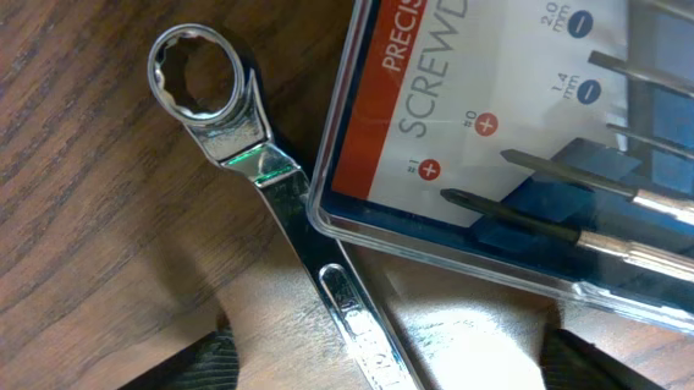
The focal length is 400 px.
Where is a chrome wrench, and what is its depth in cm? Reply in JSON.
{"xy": [232, 133], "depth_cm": 7.3}
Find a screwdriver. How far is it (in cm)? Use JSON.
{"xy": [693, 213], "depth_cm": 8.0}
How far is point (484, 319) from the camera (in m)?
0.094
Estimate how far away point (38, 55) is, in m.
0.073
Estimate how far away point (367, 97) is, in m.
0.073
